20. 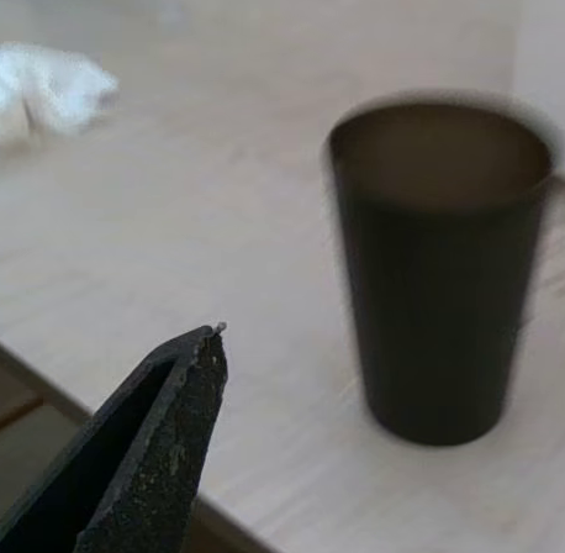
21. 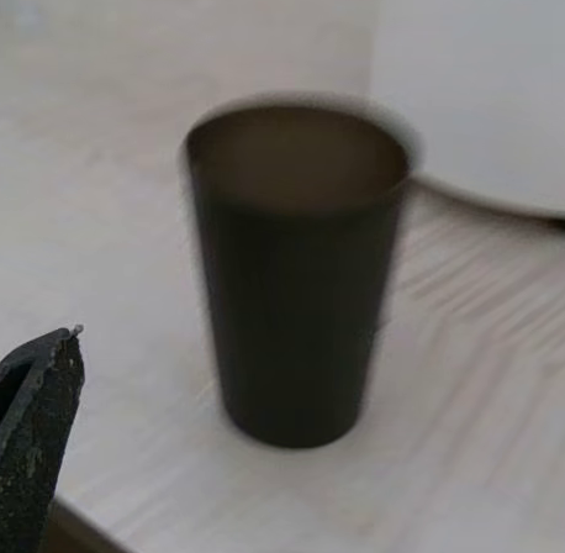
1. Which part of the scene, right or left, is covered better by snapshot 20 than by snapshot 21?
left
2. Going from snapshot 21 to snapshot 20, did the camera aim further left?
yes
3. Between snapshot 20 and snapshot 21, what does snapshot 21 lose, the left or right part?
left
